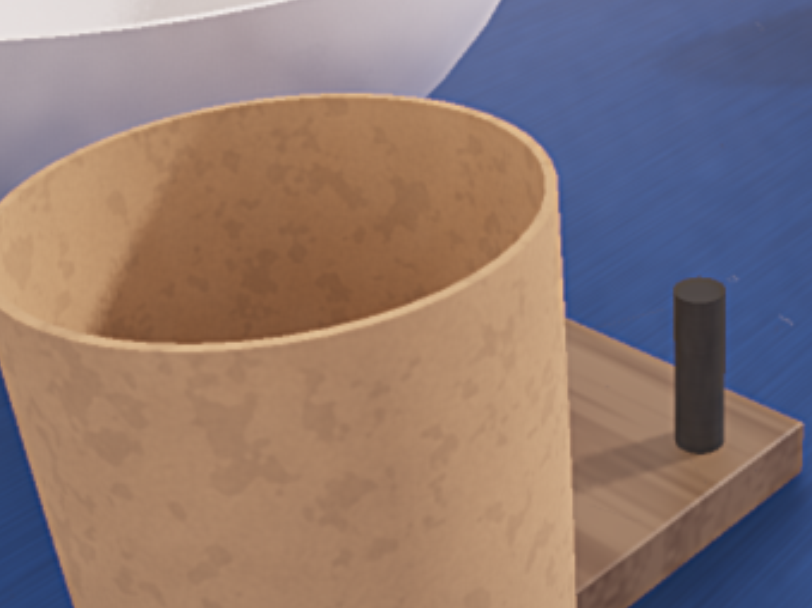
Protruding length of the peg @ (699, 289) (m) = 0.034
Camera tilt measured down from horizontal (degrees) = 29
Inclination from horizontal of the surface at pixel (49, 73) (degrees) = 80
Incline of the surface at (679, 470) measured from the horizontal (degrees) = 0
